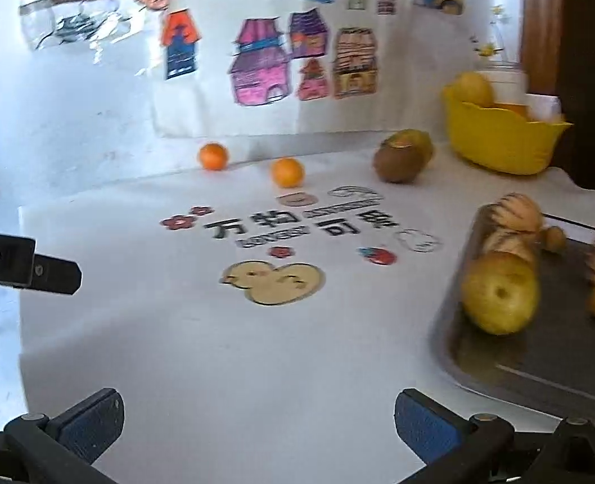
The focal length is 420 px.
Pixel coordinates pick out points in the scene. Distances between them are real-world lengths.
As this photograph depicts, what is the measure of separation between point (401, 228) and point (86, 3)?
0.397 meters

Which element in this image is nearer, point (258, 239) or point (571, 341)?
point (571, 341)

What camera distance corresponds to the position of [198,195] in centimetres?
42.8

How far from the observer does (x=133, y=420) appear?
7.22 inches

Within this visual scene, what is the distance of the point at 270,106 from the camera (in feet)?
1.652

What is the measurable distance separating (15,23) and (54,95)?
0.322ft

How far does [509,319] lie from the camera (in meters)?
0.227

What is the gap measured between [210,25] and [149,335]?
359 millimetres

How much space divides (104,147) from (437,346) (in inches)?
15.71

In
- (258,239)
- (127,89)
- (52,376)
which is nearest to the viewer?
(52,376)

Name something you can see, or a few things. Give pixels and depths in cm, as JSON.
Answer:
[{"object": "metal tray", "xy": [592, 354], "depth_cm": 23.0}, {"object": "yellow pear-like fruit", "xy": [500, 295], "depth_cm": 22.8}, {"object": "desk", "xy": [232, 365], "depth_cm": 22.3}, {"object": "brown kiwi", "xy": [396, 162], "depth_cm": 47.3}, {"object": "yellow bowl", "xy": [502, 140], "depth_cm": 52.1}]

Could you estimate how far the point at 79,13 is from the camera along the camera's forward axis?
0.352 metres

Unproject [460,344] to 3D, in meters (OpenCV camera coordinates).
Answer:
(0.101, 0.060, 0.239)

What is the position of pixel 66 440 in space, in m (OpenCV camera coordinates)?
(-0.051, 0.043, 0.076)

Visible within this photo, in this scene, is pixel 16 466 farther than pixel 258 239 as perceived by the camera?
No

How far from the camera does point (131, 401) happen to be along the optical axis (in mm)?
194

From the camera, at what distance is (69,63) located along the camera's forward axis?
37.2cm

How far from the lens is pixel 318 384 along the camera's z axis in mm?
213
